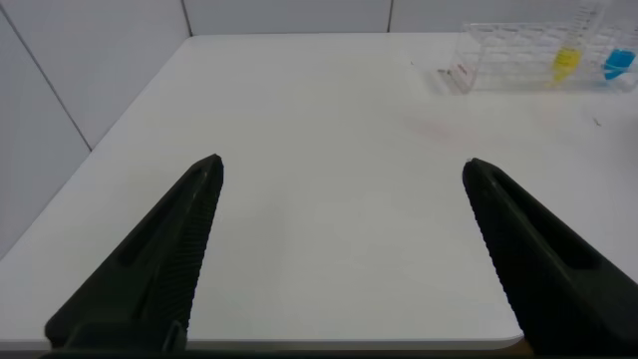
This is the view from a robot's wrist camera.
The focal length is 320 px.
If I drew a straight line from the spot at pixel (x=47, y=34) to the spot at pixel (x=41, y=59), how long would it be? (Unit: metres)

0.028 metres

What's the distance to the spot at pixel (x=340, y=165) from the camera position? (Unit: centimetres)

34.9 centimetres

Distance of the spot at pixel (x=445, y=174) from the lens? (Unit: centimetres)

33.4 centimetres

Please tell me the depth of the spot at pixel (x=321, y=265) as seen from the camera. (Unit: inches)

10.3 inches

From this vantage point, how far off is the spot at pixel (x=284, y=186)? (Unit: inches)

12.8 inches

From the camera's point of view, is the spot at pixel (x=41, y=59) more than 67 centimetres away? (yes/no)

No

